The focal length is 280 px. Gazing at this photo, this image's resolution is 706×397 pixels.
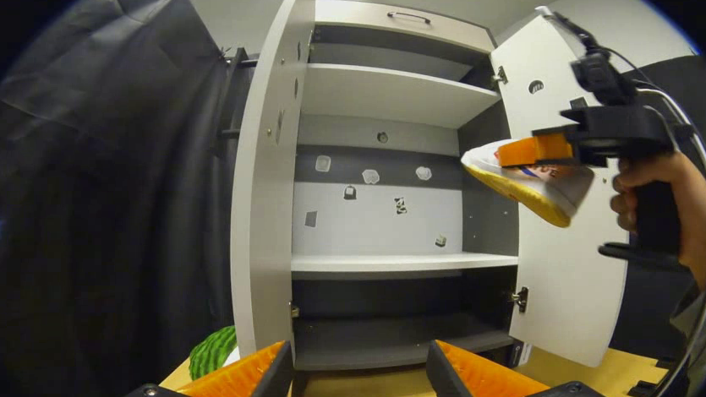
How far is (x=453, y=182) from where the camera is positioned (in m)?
0.79

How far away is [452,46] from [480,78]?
0.14m

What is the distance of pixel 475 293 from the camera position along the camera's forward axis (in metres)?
0.63

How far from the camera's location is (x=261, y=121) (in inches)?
7.76

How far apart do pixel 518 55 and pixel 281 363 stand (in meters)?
0.71

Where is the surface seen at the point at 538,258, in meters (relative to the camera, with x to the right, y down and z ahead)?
(0.349, 0.118, 0.410)

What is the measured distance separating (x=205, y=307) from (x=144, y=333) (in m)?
0.32

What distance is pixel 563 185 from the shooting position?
175 mm

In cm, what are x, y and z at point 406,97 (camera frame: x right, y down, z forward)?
(13.3, -29.8, 64.2)

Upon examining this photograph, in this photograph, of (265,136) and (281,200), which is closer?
(265,136)

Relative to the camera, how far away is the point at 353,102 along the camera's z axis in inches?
26.92

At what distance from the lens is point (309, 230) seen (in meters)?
0.71

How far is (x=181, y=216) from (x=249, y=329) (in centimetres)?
78.9

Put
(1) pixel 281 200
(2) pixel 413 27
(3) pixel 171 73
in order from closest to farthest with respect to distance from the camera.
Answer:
(1) pixel 281 200, (2) pixel 413 27, (3) pixel 171 73

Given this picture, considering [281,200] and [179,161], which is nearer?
[281,200]

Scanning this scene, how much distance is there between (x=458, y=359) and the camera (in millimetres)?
108

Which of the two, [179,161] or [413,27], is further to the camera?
[179,161]

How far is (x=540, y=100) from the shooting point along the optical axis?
406 mm

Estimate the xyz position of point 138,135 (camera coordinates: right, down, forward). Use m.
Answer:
(-0.573, -0.215, 0.539)

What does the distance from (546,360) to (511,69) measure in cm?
80.0

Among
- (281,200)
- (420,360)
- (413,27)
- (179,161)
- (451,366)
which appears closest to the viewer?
(451,366)

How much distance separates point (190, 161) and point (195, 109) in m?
0.24

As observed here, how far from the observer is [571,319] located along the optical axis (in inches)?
11.32
